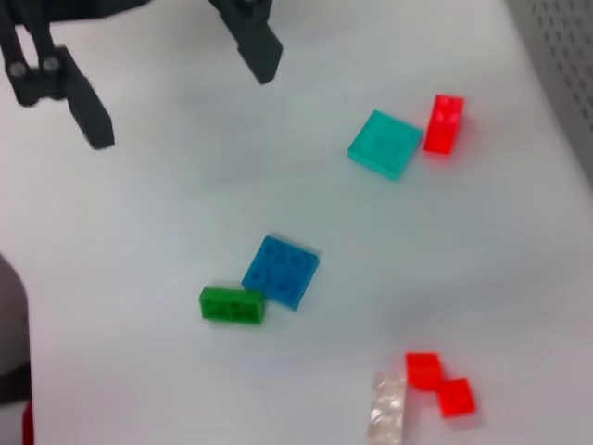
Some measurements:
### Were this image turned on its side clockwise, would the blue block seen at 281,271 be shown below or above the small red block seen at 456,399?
above

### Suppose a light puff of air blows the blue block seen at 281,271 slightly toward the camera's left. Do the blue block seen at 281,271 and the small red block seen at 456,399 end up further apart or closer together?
further apart

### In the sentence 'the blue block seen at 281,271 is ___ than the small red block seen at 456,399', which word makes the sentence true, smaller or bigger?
bigger

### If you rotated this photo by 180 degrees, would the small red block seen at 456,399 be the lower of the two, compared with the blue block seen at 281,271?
no

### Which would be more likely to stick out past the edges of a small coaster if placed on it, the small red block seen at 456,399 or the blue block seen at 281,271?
the blue block

